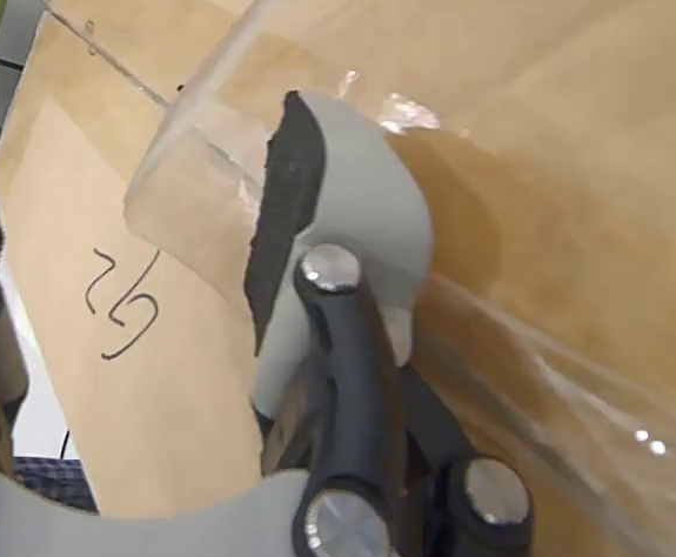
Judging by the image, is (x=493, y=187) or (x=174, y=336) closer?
(x=493, y=187)

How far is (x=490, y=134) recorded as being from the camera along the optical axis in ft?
0.360

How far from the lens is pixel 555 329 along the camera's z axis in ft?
0.347

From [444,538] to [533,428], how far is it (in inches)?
1.55

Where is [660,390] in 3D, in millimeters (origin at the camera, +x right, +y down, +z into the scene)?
(44, 15, 98)

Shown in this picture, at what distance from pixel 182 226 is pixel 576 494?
0.108 m

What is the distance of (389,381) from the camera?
79 millimetres

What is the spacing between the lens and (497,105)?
0.357 ft

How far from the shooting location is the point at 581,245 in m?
0.103

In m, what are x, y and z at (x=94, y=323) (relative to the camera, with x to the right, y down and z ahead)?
(-0.085, 0.018, 0.192)

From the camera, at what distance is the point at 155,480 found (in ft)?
0.543

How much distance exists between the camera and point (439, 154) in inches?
4.54

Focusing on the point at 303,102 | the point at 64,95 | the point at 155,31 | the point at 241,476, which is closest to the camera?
the point at 303,102

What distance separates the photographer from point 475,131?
0.365 feet

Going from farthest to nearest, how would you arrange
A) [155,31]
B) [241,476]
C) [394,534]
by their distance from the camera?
1. [155,31]
2. [241,476]
3. [394,534]

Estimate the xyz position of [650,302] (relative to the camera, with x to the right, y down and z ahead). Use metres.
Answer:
(0.044, 0.003, 0.098)

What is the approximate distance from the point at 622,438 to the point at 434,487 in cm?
3.7

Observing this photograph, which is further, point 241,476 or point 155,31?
point 155,31

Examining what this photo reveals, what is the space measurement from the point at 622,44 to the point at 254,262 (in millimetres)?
69

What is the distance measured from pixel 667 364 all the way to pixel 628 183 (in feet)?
0.086

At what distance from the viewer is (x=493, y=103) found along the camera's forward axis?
0.109 metres

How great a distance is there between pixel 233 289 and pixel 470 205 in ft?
0.217

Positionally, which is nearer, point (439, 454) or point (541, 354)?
point (439, 454)
